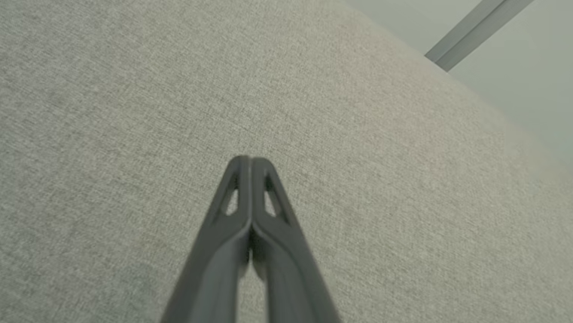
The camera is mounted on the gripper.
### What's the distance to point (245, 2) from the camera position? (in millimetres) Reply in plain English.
274 millimeters.

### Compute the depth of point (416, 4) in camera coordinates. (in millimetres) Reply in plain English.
About 669 millimeters from the camera.

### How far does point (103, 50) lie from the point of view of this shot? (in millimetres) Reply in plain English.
It's 178 millimeters away.

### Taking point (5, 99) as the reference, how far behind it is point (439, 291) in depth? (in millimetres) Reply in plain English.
Roughly 80 millimeters farther from the camera.

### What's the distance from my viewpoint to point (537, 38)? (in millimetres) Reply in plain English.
I'd estimate 694 millimeters.

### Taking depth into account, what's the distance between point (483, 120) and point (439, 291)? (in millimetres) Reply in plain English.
Close to 237 millimeters.

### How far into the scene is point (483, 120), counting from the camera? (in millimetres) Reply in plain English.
That's 393 millimeters.

